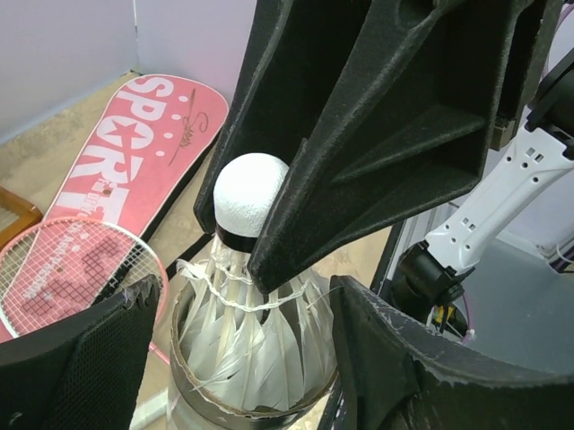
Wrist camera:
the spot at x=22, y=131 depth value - 71.4cm
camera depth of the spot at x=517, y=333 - 64.1cm
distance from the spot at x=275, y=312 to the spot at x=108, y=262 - 48.8cm
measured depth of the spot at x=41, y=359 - 6.8cm
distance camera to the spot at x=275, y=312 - 12.5cm
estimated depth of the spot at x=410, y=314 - 59.8cm
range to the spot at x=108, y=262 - 54.1cm
